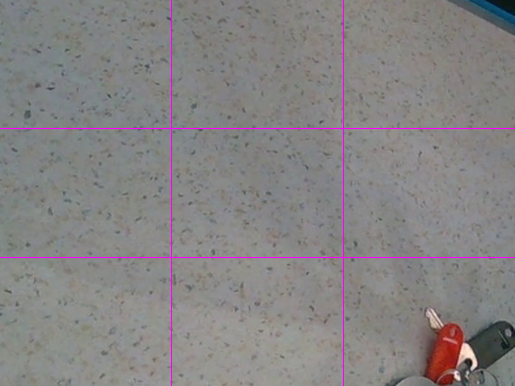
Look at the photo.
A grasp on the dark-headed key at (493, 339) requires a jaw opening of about 2.5 centimeters.
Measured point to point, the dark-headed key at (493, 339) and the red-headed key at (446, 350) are 4.8 centimeters apart.
